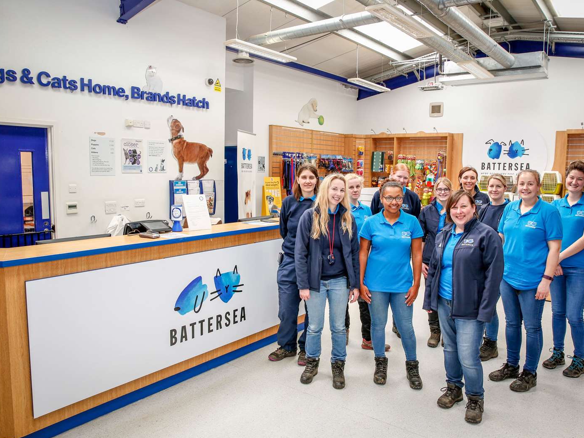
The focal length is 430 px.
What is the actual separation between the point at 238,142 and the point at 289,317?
157 inches

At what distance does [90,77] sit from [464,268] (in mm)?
4810

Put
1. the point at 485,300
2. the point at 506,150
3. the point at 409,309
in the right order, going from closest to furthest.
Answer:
the point at 485,300 < the point at 409,309 < the point at 506,150

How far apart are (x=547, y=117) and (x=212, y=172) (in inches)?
248

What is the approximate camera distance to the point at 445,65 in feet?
25.3

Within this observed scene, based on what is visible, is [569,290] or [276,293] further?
[276,293]

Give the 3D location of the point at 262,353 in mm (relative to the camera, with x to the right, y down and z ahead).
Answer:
(-265, 1210, 3833)

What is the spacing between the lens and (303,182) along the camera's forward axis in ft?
11.3

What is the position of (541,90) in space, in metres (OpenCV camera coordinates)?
(4.74, -2.45, 8.00)

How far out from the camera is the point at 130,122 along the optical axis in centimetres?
559

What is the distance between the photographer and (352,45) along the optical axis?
8109 mm

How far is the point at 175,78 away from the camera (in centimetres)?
612

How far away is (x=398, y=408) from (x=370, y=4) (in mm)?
4058

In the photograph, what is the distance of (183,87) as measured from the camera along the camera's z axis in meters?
6.23

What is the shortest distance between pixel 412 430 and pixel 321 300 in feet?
3.39

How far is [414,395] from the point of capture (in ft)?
10.2

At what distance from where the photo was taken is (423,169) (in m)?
9.32

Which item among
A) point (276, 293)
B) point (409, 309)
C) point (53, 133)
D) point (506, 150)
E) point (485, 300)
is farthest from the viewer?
point (506, 150)

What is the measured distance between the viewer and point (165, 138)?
6.07 metres

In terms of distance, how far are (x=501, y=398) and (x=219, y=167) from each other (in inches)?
201

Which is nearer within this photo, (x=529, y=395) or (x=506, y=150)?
(x=529, y=395)

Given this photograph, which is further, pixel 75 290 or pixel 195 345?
pixel 195 345

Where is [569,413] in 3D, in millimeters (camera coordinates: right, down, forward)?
(1918, 1344, 2910)
